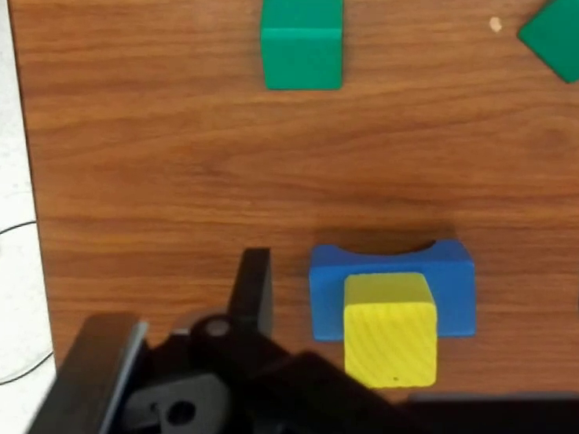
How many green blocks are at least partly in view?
Two green blocks are in view.
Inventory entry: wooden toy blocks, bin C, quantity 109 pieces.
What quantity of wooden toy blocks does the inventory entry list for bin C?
109 pieces
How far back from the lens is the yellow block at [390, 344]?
7.0 inches
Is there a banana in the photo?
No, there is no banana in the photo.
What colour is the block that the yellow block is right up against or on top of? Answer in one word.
Blue
